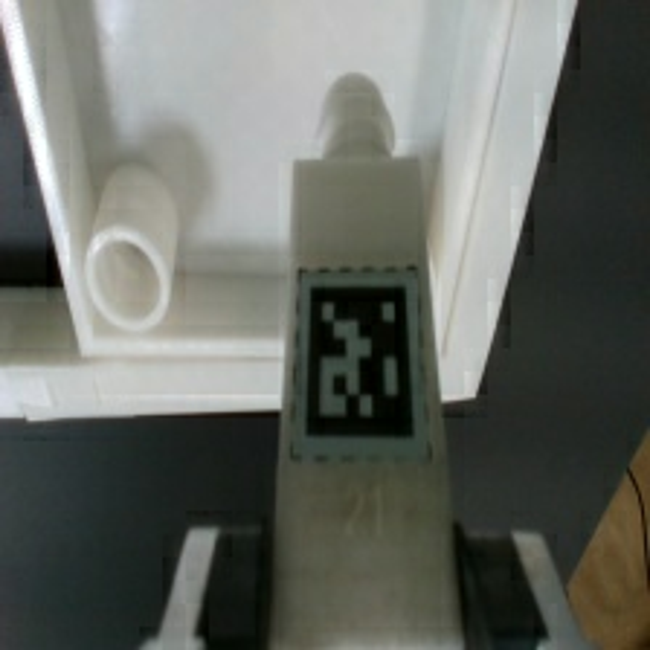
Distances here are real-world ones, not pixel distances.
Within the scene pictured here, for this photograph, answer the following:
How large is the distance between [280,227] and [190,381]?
0.06 m

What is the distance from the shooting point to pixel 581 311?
25.7 cm

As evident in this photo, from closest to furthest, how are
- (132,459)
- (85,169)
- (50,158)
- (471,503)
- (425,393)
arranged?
(425,393) < (50,158) < (85,169) < (132,459) < (471,503)

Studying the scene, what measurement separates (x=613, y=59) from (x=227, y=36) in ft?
0.53

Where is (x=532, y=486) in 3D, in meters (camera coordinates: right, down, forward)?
(0.143, 0.066, 0.324)

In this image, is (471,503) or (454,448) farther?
(471,503)

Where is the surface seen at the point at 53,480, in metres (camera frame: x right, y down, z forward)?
(-0.170, 0.056, 0.284)

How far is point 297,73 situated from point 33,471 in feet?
0.72

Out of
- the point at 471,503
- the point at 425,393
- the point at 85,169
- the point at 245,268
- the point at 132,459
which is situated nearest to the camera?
the point at 425,393

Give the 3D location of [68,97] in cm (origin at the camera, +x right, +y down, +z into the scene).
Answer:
(-10.1, -4.9, 17.8)

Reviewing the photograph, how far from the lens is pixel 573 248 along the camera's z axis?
9.34 inches

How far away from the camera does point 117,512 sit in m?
0.30

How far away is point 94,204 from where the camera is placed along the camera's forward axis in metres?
0.20

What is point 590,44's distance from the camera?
0.19m

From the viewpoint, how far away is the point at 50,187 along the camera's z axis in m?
0.17

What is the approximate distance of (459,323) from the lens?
0.696 feet

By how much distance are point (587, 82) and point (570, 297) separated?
0.249 feet

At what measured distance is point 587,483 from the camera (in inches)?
12.94

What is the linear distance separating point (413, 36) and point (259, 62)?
6.2 centimetres

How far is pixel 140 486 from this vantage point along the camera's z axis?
29.2 centimetres

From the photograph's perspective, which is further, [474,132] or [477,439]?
[477,439]

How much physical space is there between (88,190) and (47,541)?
0.18 metres

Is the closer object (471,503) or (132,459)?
(132,459)
